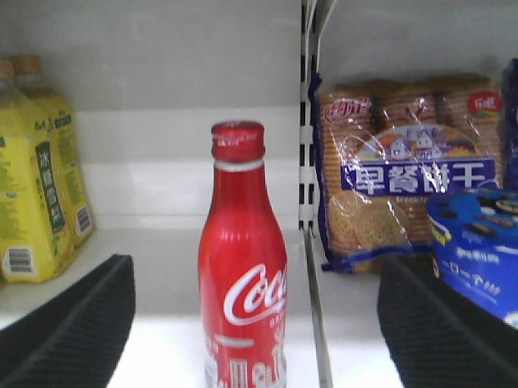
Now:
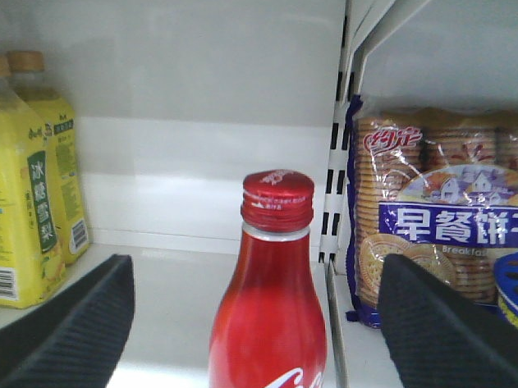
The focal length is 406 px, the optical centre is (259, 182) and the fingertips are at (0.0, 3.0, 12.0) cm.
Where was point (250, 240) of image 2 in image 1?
[220, 172]
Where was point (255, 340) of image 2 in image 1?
[228, 247]
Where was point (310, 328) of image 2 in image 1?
[270, 237]
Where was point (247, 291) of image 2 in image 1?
[221, 213]
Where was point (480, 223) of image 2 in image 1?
[425, 174]
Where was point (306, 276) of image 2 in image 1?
[264, 197]
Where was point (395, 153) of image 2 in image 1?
[350, 121]
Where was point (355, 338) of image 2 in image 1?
[328, 283]
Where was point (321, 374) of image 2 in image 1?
[281, 272]
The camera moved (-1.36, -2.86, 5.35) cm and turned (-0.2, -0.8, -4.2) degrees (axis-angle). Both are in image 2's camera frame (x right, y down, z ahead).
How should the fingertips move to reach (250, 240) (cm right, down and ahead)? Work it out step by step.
In image 1: (220, 172)
Lens distortion: small
With the camera's turn undone = (220, 172) rotated by (0.2, 0.8, 4.2) degrees = (227, 168)
Disparity in y = 168 - 240 = -72 px
Pixels from centre = 168 - 182 = -14 px
Depth = (focal length * move down - pixels from centre * move ahead) / disparity = (406 * (-2.86) - (-14) * 5.35) / (-72) = (-1161.16 - (-74.9)) / (-72) = -1086.26 / (-72) = 15.1 cm
Right of the camera = (x - centre x) * depth / focal length = (250 - 259) * 15.1 / 406 = -0.3 cm
Down from the camera = (y - centre y) * depth / focal length = (240 - 182) * 15.1 / 406 = 2.2 cm
From the fingertips = (right, down, depth) - fingertips = (-0.3, 2.2, 15.1) - (0.0, 3.0, 12.0) = (-0.3, -0.8, 3.1) cm
Between the fingers? no
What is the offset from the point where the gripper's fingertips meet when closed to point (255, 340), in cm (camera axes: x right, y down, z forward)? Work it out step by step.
In image 1: (228, 247)
Lens distortion: small
With the camera's turn undone = (228, 247) rotated by (0.2, 0.8, 4.2) degrees = (229, 243)
Disparity in y = 243 - 340 = -97 px
Pixels from centre = 243 - 182 = 61 px
Depth = (focal length * move down - pixels from centre * move ahead) / disparity = (406 * (-2.86) - 61 * 5.35) / (-97) = (-1161.16 - 326.35) / (-97) = -1487.51 / (-97) = 15.3 cm
Right of the camera = (x - centre x) * depth / focal length = (255 - 259) * 15.3 / 406 = -0.2 cm
Down from the camera = (y - centre y) * depth / focal length = (340 - 182) * 15.3 / 406 = 6.0 cm
From the fingertips = (right, down, depth) - fingertips = (-0.2, 6.0, 15.3) - (0.0, 3.0, 12.0) = (-0.2, 3.0, 3.3) cm
Between the fingers? no
